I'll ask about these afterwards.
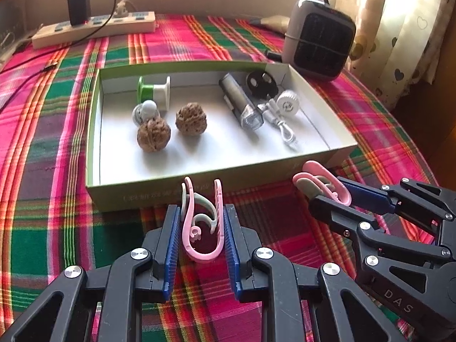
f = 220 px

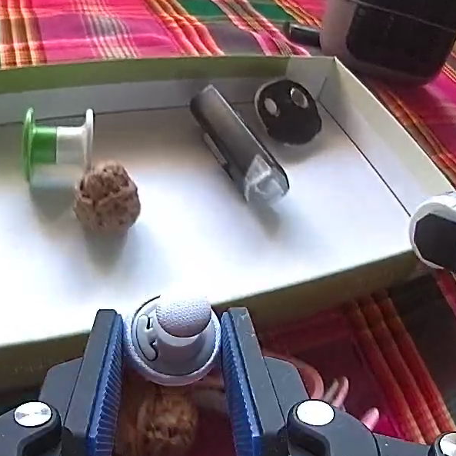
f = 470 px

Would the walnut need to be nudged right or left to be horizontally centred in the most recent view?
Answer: right
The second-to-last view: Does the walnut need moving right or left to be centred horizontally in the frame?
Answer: right
